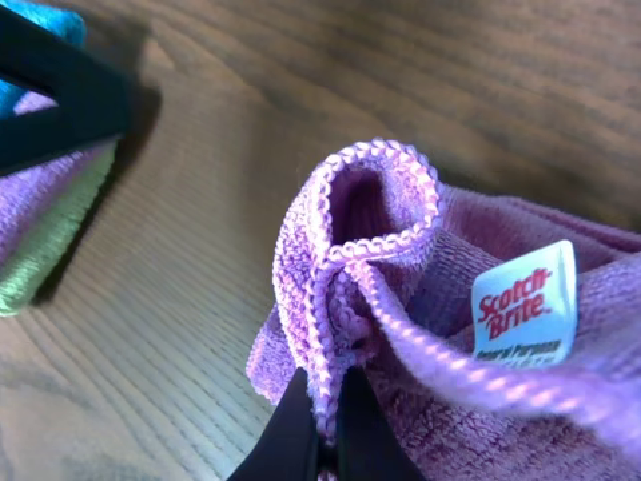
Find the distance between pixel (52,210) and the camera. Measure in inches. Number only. 9.1
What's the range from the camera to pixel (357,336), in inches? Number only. 3.8
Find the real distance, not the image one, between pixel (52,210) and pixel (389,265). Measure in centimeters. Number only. 21.0
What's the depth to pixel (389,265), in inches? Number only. 3.7
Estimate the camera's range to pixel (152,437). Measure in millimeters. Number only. 210
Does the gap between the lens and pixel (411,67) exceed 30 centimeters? no
